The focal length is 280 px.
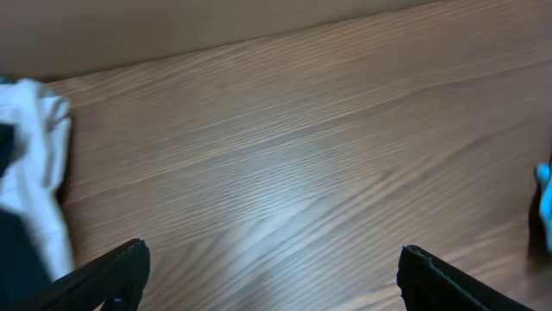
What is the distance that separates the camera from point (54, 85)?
35.7 cm

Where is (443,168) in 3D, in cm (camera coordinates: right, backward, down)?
(23.3, -38.9, 1.8)

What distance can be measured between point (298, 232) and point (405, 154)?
0.620ft

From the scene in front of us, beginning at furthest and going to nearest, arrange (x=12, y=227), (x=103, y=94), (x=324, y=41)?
(x=324, y=41), (x=103, y=94), (x=12, y=227)

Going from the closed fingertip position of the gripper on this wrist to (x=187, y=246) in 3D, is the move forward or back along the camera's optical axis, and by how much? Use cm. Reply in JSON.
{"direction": "forward", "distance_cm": 21.6}

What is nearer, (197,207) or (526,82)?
(197,207)

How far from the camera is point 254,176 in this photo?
1.148 ft

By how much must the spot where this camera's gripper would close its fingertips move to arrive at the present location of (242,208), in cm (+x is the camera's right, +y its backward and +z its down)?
(-4.0, -23.9, 2.8)

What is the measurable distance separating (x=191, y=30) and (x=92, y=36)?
0.11m

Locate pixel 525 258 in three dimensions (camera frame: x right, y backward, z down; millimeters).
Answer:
(321, -358, 132)

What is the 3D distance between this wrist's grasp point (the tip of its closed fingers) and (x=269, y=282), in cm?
24.0

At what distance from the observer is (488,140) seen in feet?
1.37

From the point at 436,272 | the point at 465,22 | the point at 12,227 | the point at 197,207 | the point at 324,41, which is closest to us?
the point at 436,272

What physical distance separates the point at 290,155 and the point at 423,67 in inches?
10.86

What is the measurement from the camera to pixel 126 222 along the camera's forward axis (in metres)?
0.31

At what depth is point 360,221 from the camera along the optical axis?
347mm

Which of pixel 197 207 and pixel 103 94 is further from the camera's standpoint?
pixel 103 94

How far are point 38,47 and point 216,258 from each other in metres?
0.31

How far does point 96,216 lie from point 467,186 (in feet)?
1.55

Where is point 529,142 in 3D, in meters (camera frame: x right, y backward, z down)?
(0.386, -0.424, -0.020)

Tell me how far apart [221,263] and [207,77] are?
246 mm

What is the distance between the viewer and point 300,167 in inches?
14.28

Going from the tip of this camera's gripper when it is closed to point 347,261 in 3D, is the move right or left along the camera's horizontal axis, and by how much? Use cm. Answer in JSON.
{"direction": "right", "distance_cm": 8.3}

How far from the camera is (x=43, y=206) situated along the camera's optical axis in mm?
243

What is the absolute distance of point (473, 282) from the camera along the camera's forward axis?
0.07 metres

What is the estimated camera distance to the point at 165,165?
34.0cm

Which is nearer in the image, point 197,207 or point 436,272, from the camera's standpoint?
point 436,272
